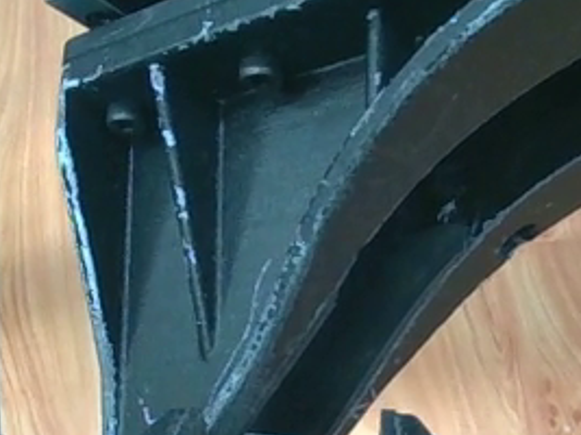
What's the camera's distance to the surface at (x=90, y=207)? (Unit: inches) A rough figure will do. 7
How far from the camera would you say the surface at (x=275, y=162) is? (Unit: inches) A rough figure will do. 6
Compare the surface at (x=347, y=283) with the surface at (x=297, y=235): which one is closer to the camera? surface at (x=297, y=235)
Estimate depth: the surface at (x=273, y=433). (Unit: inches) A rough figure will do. 7
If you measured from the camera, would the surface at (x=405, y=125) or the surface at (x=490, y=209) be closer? surface at (x=405, y=125)
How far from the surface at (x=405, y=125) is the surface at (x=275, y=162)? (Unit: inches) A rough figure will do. 1
